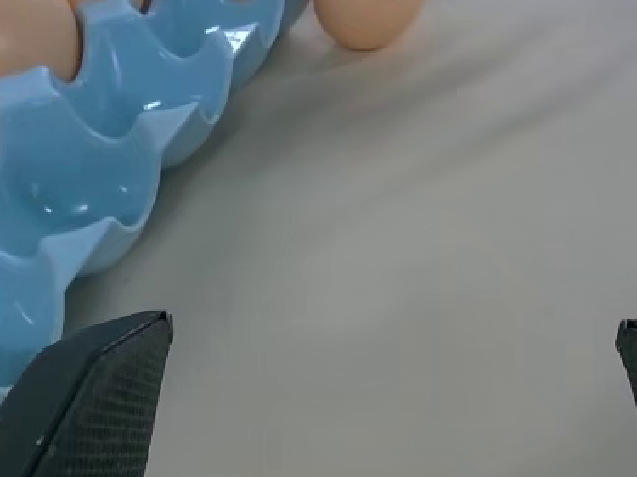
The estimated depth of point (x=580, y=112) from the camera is 22.6 cm.
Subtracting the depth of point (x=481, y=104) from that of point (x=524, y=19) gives 4.0 cm.
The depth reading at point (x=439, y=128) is 22.7 cm.
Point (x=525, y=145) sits 21.6 cm from the camera.
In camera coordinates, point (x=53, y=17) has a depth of 20.5 cm.
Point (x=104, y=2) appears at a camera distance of 21.9 cm.
